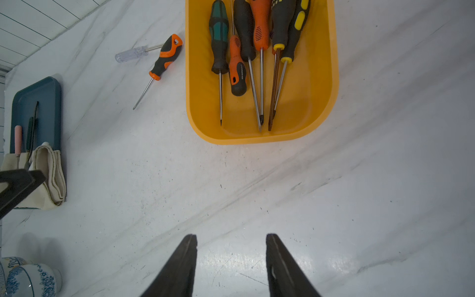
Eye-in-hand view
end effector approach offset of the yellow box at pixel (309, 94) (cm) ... 16.1
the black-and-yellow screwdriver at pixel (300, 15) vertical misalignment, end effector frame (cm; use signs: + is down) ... -13.3
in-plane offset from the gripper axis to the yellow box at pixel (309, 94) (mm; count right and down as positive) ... +100, -50
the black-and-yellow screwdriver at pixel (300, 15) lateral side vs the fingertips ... right
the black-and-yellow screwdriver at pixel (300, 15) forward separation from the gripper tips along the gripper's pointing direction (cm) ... 18.9
